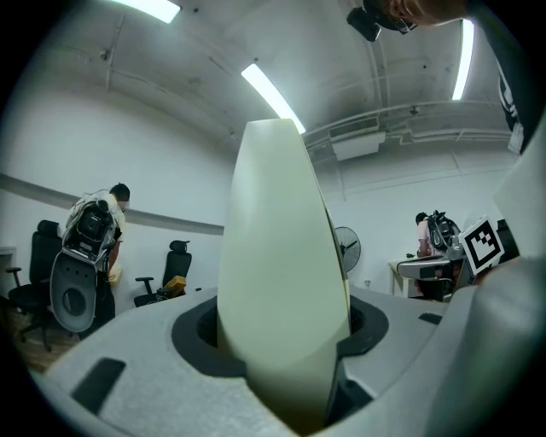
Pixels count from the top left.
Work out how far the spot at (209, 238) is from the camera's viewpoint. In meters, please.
1.966 m, roughly.
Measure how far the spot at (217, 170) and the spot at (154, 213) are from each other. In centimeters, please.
Around 124.4 cm, point to point.
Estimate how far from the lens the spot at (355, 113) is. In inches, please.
Close to 69.0 in.
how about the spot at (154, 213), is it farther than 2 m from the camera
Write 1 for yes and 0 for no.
0
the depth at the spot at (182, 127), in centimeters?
About 153.5 cm.
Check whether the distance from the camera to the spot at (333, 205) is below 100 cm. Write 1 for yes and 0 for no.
0
